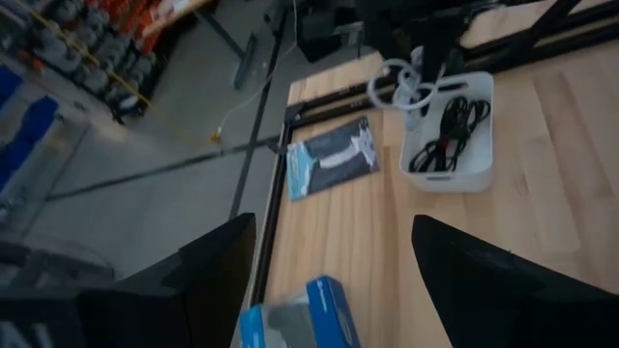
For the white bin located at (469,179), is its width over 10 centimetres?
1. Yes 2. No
1

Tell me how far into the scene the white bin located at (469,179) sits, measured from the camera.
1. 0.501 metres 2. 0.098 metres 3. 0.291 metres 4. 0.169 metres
1

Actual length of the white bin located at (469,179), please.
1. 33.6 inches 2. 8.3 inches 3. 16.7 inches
2

